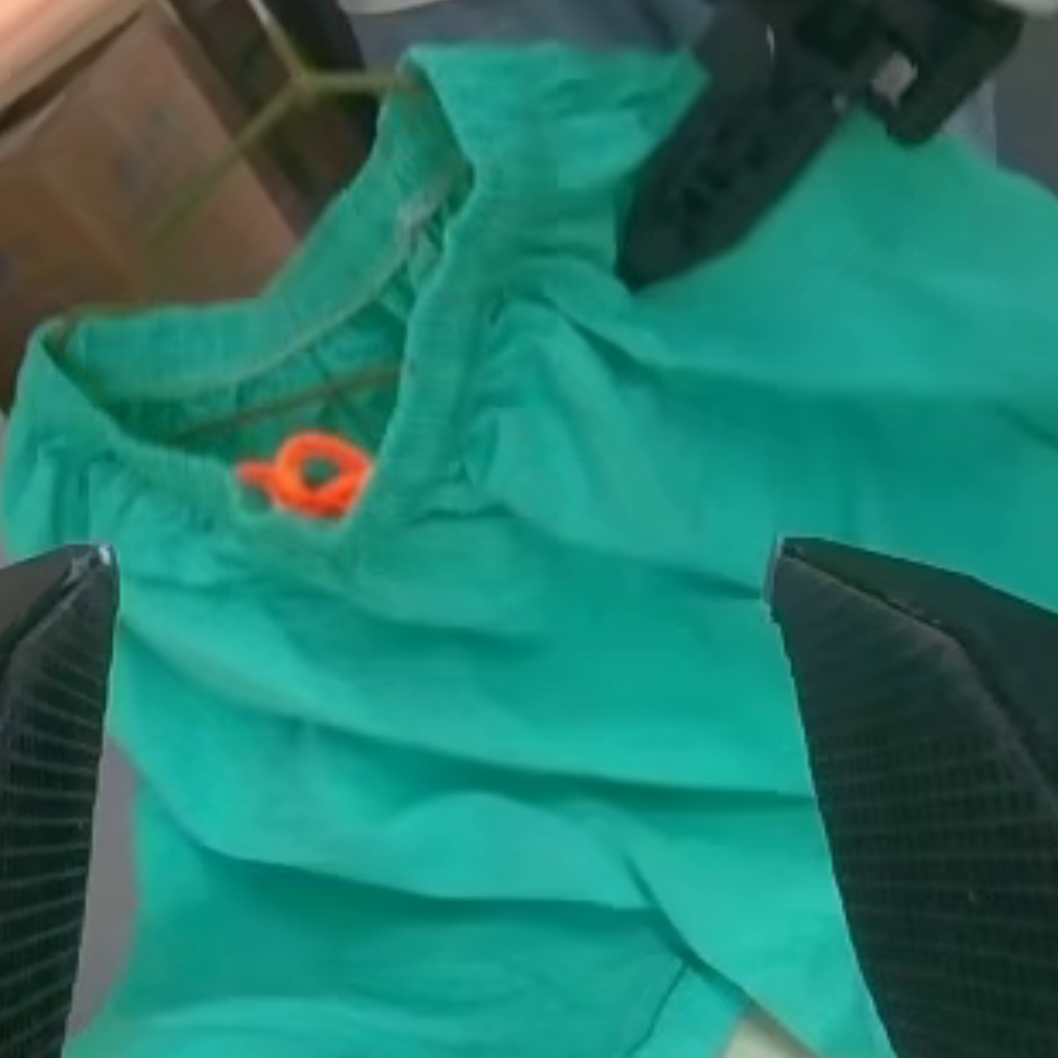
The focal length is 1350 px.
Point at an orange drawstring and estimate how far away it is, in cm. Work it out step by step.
Pixel: (313, 474)
Opposite edges: (241, 475), (368, 475)
Size in the image = 368 - 241 = 127 px
Physical size ≈ 3.6 cm
Distance from the camera = focal length · physical size / size in the image = 1350 · 3.6 / 127 = 38.3 cm
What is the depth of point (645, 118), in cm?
32.8
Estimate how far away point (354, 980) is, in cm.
39.7
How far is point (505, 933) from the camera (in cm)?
38.6
